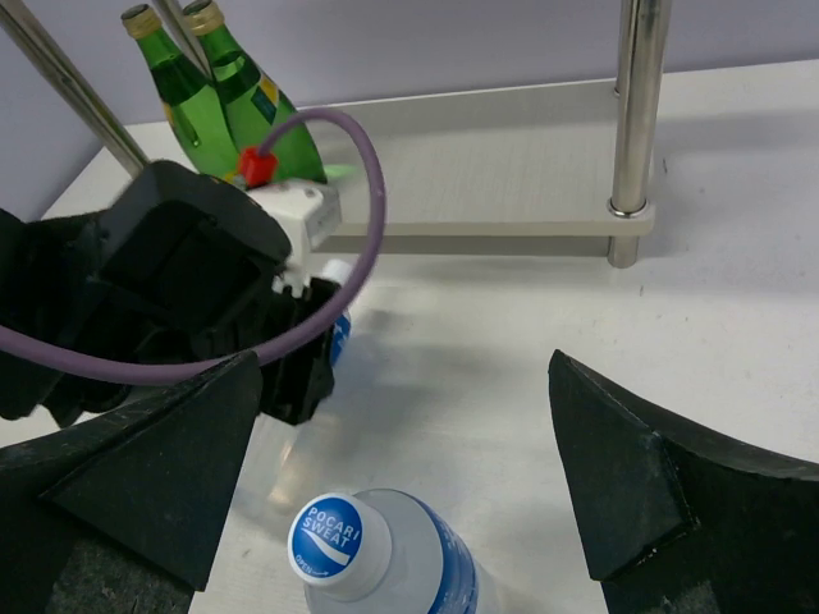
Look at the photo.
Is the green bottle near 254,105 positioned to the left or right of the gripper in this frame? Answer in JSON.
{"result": "left"}
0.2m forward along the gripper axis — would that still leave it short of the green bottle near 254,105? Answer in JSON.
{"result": true}
